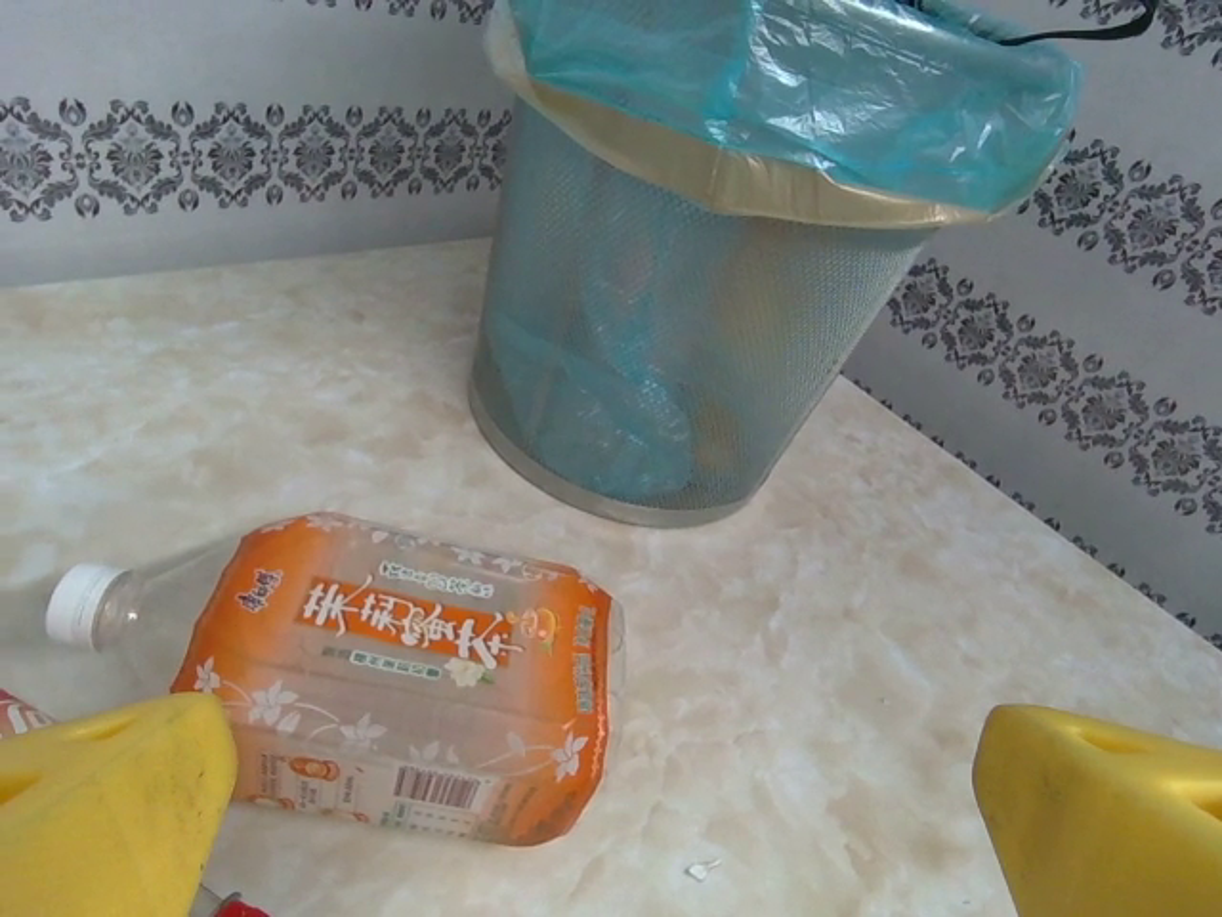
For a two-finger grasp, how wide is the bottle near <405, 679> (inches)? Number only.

4.1

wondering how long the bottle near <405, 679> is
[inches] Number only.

7.8

